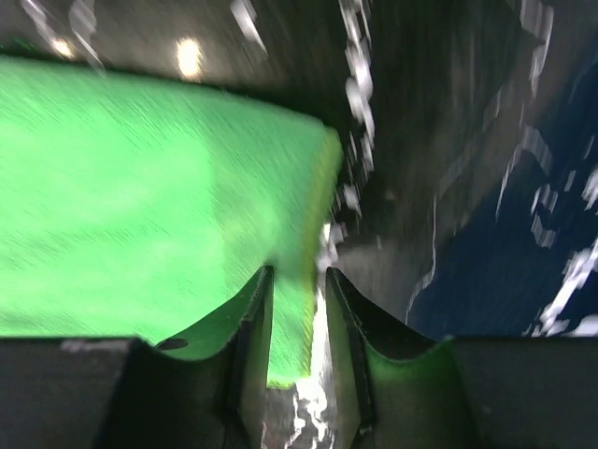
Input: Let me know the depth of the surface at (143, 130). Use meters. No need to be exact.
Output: 0.13 m
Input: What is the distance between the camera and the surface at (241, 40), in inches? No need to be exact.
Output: 5 in
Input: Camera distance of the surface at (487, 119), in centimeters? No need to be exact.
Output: 13 cm
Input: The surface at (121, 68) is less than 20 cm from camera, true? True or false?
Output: True
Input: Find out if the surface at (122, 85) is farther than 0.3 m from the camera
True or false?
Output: False
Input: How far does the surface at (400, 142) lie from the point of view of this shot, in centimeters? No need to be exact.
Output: 13 cm
